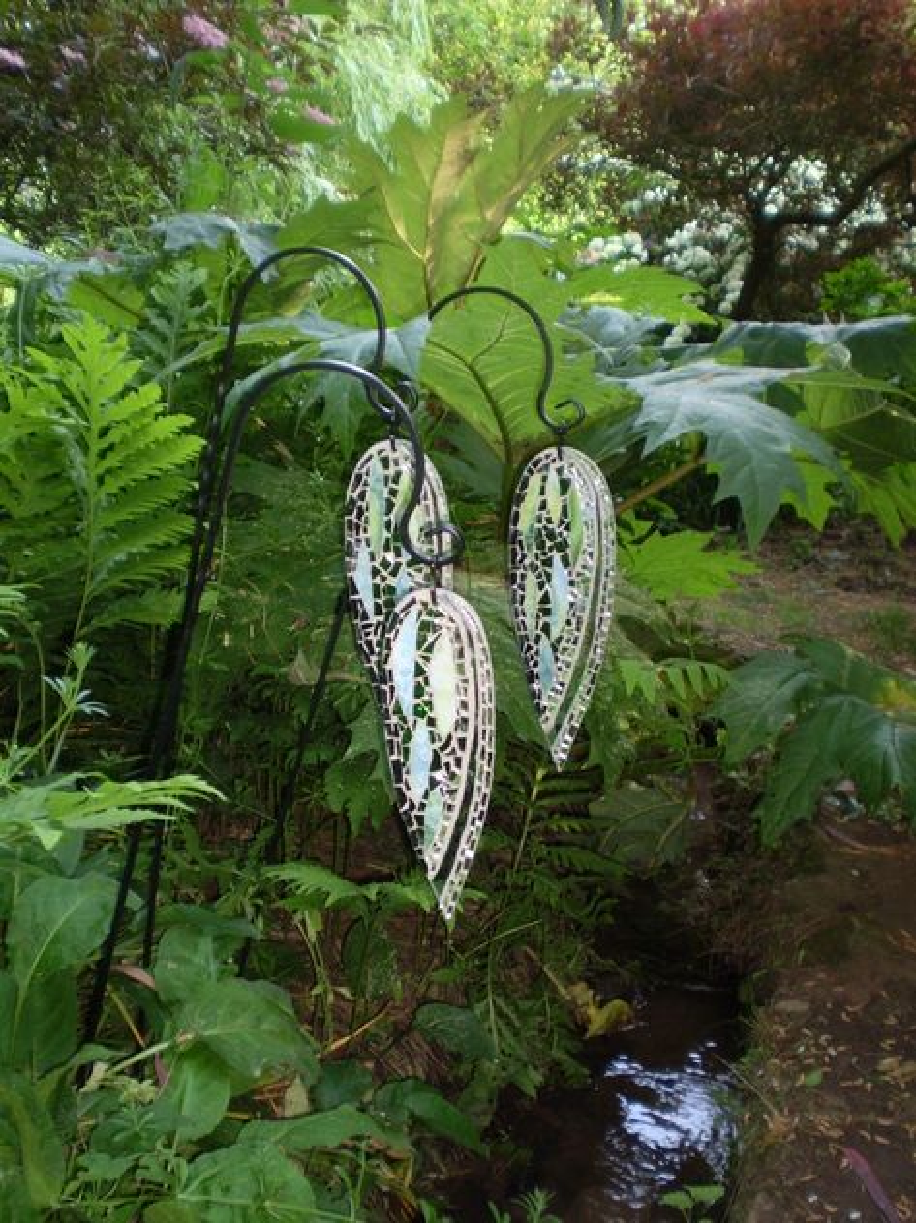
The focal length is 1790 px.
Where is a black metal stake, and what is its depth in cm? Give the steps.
Pixel: (206, 554)
Opposite edges: (84, 1036), (345, 258)
Size in pixels = √((345 − 84)² + (1036 − 258)²) = 821 px
Physical size ≈ 93.0 cm
Distance from the camera = focal length × physical size / size in pixels = 1790 × 93.0 / 821 = 202.8 cm
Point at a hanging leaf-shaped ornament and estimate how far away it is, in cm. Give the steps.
Pixel: (438, 732)
Opposite edges: (430, 589), (450, 918)
Size in pixels = √((450 − 430)² + (918 − 589)²) = 330 px
Physical size ≈ 33.1 cm
Distance from the camera = focal length × physical size / size in pixels = 1790 × 33.1 / 330 = 179.5 cm
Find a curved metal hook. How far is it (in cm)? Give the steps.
Pixel: (258, 277)
Opposite edges: (229, 329), (370, 283)
Size in pixels = √((370 − 229)² + (329 − 283)²) = 148 px
Physical size ≈ 16.9 cm
Distance from the camera = focal length × physical size / size in pixels = 1790 × 16.9 / 148 = 204.4 cm
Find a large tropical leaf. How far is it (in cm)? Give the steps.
Pixel: (442, 192)
Opposite edges: (279, 242), (578, 95)
Size in pixels = √((578 − 279)² + (242 − 95)²) = 333 px
Physical size ≈ 48.8 cm
Distance from the camera = focal length × physical size / size in pixels = 1790 × 48.8 / 333 = 262.3 cm
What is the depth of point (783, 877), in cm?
392.3
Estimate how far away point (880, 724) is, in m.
3.08
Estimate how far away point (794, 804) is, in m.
3.17
